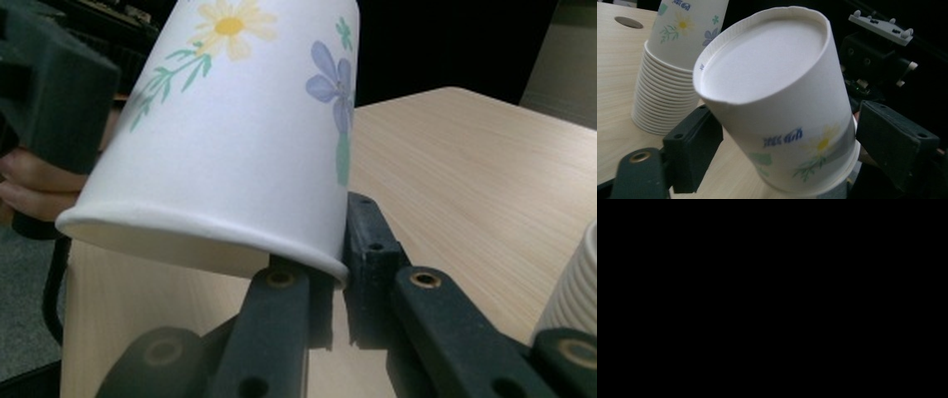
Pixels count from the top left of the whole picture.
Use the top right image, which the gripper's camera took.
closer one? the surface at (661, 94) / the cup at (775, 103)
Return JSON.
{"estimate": "cup at (775, 103)"}

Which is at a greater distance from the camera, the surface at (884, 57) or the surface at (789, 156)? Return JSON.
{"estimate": "surface at (884, 57)"}

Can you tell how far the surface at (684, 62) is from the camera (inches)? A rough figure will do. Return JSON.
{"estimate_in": 7}

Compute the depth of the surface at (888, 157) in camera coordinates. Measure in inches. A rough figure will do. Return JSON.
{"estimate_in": 3}

